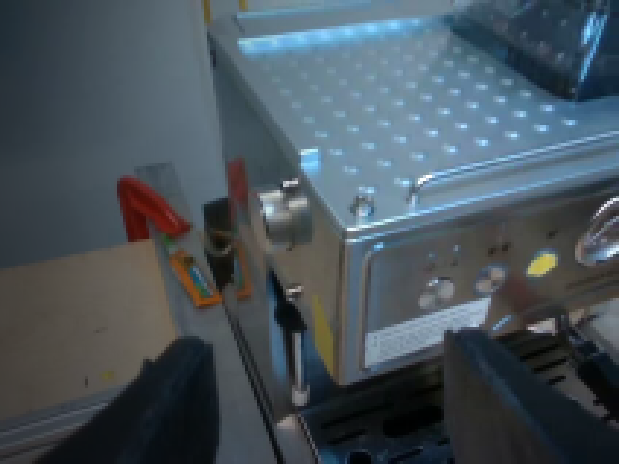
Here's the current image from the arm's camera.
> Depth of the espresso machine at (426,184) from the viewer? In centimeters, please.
24.7 cm
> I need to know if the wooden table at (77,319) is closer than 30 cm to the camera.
no
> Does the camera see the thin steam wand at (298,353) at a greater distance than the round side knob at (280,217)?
yes
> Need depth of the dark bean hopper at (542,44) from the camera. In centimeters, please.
32.5 cm
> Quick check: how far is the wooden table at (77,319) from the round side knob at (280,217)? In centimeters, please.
41.4 cm
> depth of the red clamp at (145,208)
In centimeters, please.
68.8 cm
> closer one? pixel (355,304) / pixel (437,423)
pixel (355,304)
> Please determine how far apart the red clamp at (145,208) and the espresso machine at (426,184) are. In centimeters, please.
50.5 cm
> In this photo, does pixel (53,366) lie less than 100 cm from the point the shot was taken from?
yes
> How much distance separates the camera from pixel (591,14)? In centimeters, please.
29.1 cm
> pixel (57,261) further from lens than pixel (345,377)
yes
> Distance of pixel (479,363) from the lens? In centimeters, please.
10.0 cm
